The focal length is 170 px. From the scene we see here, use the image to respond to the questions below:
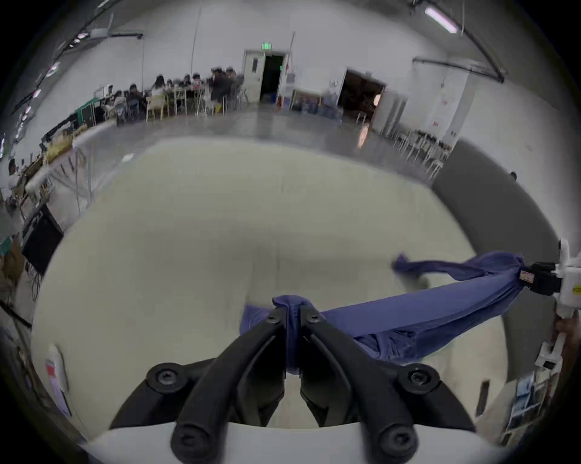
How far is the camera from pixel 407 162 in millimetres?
3411

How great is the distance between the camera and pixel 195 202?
485mm

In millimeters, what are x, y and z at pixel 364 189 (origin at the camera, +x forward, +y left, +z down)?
(733, -342, -200)

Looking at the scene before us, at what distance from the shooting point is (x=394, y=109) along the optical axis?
162.84 inches

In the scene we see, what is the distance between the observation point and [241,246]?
409 millimetres

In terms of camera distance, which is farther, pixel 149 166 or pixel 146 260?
pixel 149 166

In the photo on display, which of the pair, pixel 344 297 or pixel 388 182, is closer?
pixel 344 297

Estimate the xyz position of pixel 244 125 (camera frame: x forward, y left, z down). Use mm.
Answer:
(2805, 892, -2053)

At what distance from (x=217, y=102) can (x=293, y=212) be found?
4349 mm

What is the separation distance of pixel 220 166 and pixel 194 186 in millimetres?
168

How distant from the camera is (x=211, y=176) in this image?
0.59 m

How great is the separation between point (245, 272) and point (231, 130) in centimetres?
297.2

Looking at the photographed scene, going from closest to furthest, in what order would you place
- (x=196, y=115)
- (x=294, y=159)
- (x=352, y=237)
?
(x=352, y=237) < (x=294, y=159) < (x=196, y=115)

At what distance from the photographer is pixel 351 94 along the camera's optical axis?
499.1cm

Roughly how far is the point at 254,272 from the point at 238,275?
0.04 metres

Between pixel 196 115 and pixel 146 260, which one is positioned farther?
pixel 196 115

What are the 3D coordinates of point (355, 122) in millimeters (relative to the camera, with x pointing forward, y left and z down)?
(5712, -2590, -4452)

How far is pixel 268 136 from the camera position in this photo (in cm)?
247.9

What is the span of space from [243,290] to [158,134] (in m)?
3.50

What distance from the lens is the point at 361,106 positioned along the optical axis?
5378 millimetres

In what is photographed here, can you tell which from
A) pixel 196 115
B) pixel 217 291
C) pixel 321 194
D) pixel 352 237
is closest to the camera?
pixel 217 291

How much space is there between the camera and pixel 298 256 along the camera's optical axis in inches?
16.52

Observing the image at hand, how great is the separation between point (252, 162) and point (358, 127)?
6.09 metres
